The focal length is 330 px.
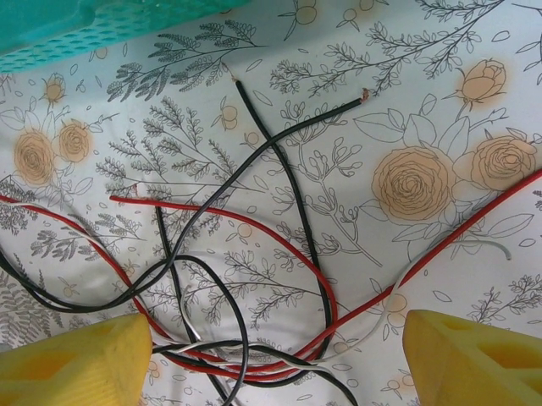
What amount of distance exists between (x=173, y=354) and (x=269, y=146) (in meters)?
0.158

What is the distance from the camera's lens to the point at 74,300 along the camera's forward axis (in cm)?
25.3

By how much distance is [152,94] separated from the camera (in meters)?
0.205

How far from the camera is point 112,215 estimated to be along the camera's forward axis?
22.9 cm

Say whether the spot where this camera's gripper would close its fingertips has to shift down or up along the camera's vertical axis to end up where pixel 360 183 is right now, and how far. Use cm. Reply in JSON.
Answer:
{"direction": "up", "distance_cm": 4.6}

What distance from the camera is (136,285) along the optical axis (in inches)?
9.02

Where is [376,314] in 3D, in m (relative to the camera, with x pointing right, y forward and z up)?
(0.058, 0.184, -0.062)

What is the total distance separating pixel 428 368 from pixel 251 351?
15.0 centimetres

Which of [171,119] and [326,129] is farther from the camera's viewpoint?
[171,119]

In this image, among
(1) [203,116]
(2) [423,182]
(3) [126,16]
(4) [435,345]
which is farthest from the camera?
(1) [203,116]

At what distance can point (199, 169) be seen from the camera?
0.667ft

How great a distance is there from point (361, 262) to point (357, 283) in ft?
0.041

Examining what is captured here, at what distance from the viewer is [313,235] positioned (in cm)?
18.8

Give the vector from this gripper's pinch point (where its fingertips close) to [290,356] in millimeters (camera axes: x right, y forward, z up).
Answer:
(9, 103, -56)

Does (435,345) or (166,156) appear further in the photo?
(166,156)

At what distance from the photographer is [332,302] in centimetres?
18.8

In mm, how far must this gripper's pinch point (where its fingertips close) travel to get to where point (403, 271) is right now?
105

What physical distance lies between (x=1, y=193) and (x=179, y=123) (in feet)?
0.565

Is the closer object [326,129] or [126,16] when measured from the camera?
[126,16]

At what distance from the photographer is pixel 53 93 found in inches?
8.99

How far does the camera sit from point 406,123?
165 mm

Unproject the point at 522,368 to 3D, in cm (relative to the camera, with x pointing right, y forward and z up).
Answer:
(4.8, 6.3, -3.2)

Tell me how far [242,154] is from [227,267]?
0.234 ft

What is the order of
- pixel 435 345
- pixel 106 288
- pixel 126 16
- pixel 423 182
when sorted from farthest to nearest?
pixel 106 288
pixel 423 182
pixel 126 16
pixel 435 345

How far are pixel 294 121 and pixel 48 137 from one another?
0.182m

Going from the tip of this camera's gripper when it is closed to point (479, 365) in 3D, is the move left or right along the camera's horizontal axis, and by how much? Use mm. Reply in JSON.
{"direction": "right", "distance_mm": 38}

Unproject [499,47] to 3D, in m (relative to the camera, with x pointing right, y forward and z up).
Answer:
(0.103, 0.149, 0.071)
